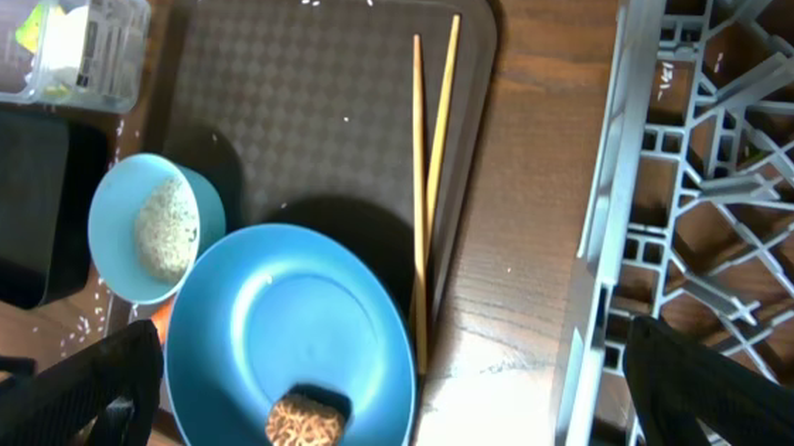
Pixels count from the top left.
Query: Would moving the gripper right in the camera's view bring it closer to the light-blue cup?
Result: No.
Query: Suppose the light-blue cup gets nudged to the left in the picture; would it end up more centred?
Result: No.
